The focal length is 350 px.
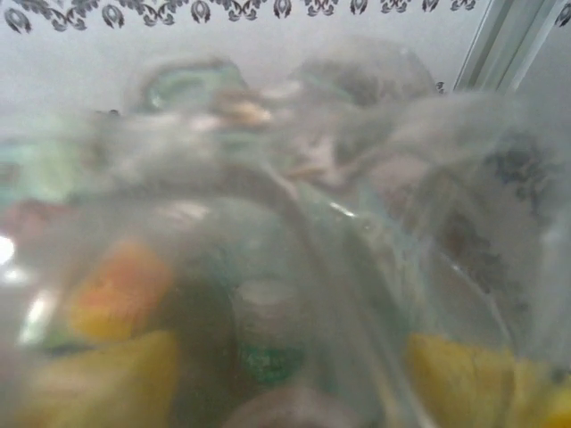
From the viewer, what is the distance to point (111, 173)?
0.178 metres

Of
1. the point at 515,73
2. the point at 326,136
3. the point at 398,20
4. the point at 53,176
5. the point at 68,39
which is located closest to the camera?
the point at 53,176

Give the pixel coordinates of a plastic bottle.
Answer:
(270, 343)

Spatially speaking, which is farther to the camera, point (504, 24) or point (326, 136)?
point (504, 24)

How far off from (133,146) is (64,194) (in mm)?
44

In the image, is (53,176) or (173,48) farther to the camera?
(173,48)

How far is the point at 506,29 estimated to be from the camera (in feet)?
0.940

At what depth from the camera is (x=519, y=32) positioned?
284 mm

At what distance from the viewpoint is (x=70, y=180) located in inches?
6.75

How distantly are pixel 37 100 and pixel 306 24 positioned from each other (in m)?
0.219

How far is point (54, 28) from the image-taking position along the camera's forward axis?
238 mm

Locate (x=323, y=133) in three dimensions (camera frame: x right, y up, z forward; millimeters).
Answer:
(22, 50, 206)

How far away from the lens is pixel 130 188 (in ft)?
0.561

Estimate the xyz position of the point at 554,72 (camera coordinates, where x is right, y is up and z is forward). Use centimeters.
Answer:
(21.5, 11.6, 27.7)

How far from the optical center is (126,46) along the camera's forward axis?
0.256m

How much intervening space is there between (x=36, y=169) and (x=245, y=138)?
10.7cm

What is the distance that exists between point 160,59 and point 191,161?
0.433ft

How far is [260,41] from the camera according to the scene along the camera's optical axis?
0.897 feet
